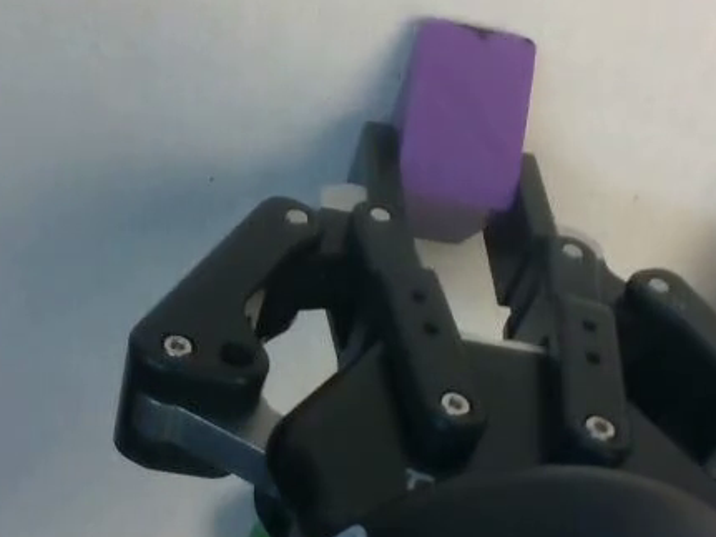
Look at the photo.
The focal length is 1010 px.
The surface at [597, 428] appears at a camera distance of 14.3 cm.
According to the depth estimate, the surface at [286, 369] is 30.4 cm from the camera.
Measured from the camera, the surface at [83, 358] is 29.8 cm away.
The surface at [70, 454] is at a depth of 32.1 cm.
